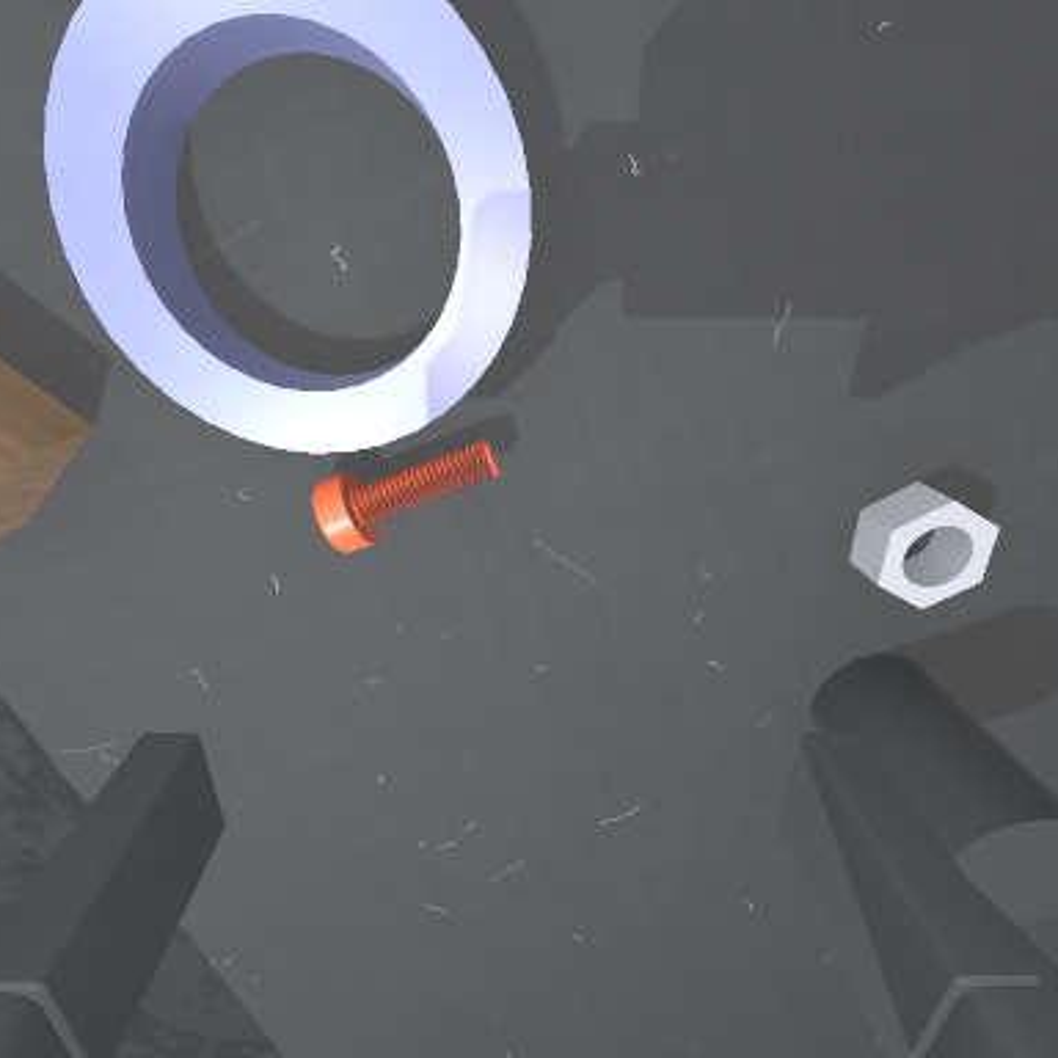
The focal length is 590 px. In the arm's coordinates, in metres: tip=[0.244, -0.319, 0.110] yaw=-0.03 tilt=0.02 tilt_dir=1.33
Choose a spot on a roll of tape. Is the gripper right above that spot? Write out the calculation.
Roll of tape: pixel (136, 241)
Where the gripper would land: (500, 504)
Gap right in the image: about -0.085 m
Gap up in the image: about 0.075 m
Image right, in the arm's axes = (cos(yaw), sin(yaw)) = (cos(-0.03), sin(-0.03)) = (1.000, -0.030)
Image up, in the arm's axes = (-sin(yaw), cos(yaw)) = (0.030, 1.000)
Move = gap right * image right + gap up * image up = -0.085 * (1.000, -0.030) + 0.075 * (0.030, 1.000) = (-0.083, 0.078) m
New position = tip + move = (0.244, -0.319) + (-0.083, 0.078) = (0.161, -0.241) m
Distance to move = sqrt((-0.083)^2 + 0.078^2) = 0.114 m
Lined up (within 0.02 m)? 0.114 >= 0.02, so no
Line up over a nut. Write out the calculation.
Nut: pixel (935, 560)
Where the gripper would land: (500, 504)
Gap right in the image: about 0.141 m
Gap up in the image: about -0.016 m
Image right, in the arm's axes = (cos(yaw), sin(yaw)) = (cos(-0.03), sin(-0.03)) = (1.000, -0.030)
Image up, in the arm's axes = (-sin(yaw), cos(yaw)) = (0.030, 1.000)
Move = gap right * image right + gap up * image up = 0.141 * (1.000, -0.030) + (-0.016) * (0.030, 1.000) = (0.141, -0.020) m
New position = tip + move = (0.244, -0.319) + (0.141, -0.020) = (0.385, -0.339) m
Distance to move = sqrt(0.141^2 + (-0.020)^2) = 0.142 m
Lined up already (within 0.02 m)? 0.142 >= 0.02, so no
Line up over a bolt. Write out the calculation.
Bolt: pixel (400, 491)
Where the gripper would land: (500, 504)
Gap right in the image: about -0.029 m
Gap up in the image: about 0.011 m
Image right, in the arm's axes = (cos(yaw), sin(yaw)) = (cos(-0.03), sin(-0.03)) = (1.000, -0.030)
Image up, in the arm's axes = (-sin(yaw), cos(yaw)) = (0.030, 1.000)
Move = gap right * image right + gap up * image up = -0.029 * (1.000, -0.030) + 0.011 * (0.030, 1.000) = (-0.029, 0.012) m
New position = tip + move = (0.244, -0.319) + (-0.029, 0.012) = (0.215, -0.307) m
Distance to move = sqrt((-0.029)^2 + 0.012^2) = 0.031 m
Lined up already (within 0.02 m)? 0.031 >= 0.02, so no
